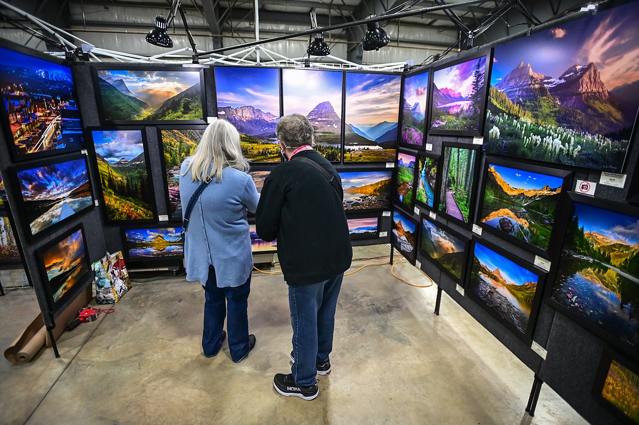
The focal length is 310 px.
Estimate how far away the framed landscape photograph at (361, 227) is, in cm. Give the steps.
Opposite edges: (348, 228), (378, 228)
Real size ≈ 34.2 cm
Size in the image = 378 - 348 = 30 px
Distance = focal length · real size / size in the image = 310 · 34.2 / 30 = 353.4 cm
